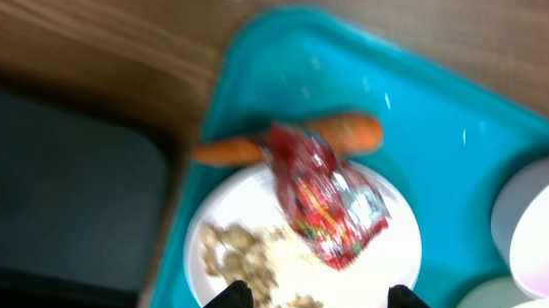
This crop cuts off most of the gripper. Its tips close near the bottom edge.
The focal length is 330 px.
Do we move right or left to line up with the white round plate near [399, 256]?
(A) left
(B) right
(B) right
Is the target, the carrot near [349, 128], left or right of where the fingers are?
(A) left
(B) right
(B) right
How far should the fingers shift up or down, in the wrist frame, to be in line with the carrot near [349, 128]?
0.8 centimeters up.
i need the depth for the red crinkled wrapper near [325, 195]
(A) 36.9 centimeters
(B) 19.3 centimeters
(B) 19.3 centimeters
